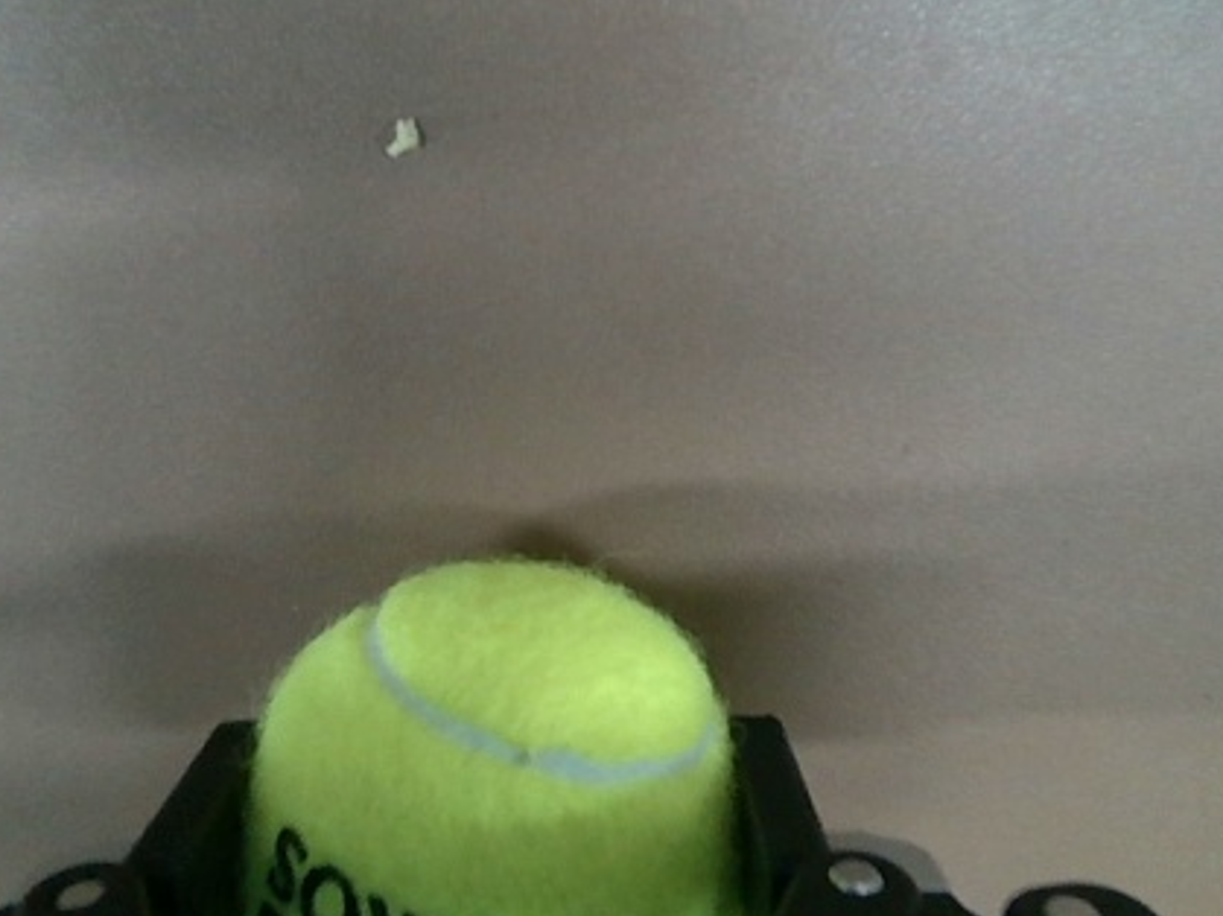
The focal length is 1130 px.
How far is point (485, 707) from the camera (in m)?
0.12
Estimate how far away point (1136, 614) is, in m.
0.17
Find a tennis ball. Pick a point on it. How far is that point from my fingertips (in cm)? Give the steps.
Where the fingertips would meet: at (498, 765), depth: about 16.4 cm
Tennis ball: at (491, 786), depth: about 12.0 cm
Forward = object depth - fingertip depth = 12.0 - 16.4 = -4.4 cm
Right of the fingertips: about 0.2 cm
Down from the fingertips: about -1.4 cm
Straight-line distance = sqrt(forward^2 + right^2 + down^2) = sqrt((-4.4)^2 + 0.2^2 + (-1.4)^2) = 4.6 cm
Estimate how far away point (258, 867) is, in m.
0.13
